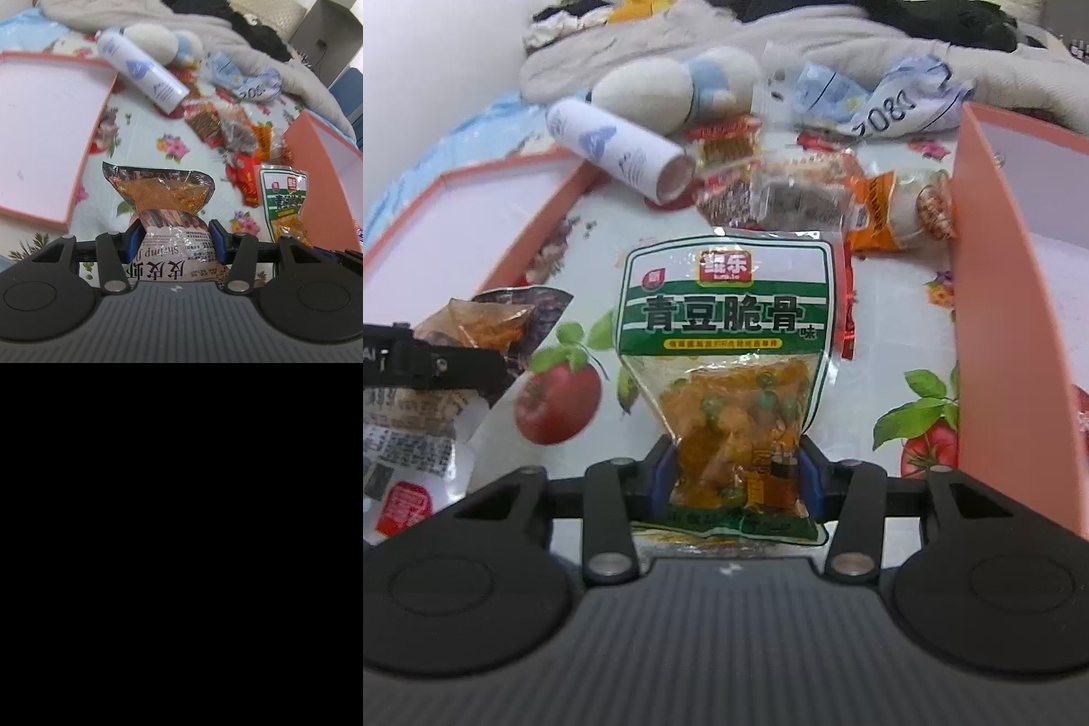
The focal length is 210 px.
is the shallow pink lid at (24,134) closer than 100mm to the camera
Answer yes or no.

no

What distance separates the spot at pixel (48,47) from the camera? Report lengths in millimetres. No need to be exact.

about 384mm

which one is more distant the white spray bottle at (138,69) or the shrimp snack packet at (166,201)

the white spray bottle

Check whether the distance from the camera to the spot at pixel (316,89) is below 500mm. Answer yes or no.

no

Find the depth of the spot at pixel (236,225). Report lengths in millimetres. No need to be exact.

about 305mm

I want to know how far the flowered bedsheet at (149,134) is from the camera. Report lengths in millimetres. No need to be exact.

about 343mm

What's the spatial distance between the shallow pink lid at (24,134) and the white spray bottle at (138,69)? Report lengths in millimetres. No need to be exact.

about 224mm

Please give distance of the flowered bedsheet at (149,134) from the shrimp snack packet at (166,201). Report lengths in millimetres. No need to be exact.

about 215mm

